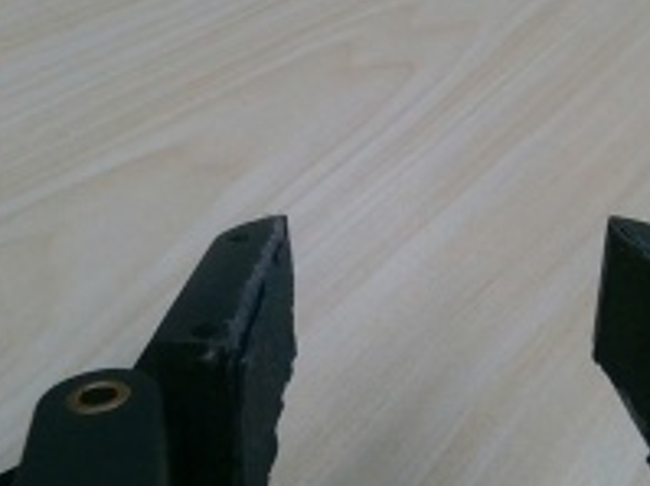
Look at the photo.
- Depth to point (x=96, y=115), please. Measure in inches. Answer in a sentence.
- From the viewpoint of this photo, point (x=96, y=115) is 8.4 inches away.
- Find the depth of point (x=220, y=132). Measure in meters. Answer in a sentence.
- Point (x=220, y=132) sits 0.217 meters from the camera.
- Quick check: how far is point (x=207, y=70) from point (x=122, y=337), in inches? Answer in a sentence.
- The real-world distance between point (x=207, y=70) and point (x=122, y=337) is approximately 3.9 inches.
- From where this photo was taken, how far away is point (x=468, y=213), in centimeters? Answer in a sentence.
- Measured from the camera, point (x=468, y=213) is 21.0 centimeters away.
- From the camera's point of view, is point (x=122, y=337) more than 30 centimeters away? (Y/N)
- N.
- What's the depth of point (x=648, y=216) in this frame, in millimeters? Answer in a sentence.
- Point (x=648, y=216) has a depth from the camera of 219 millimeters.
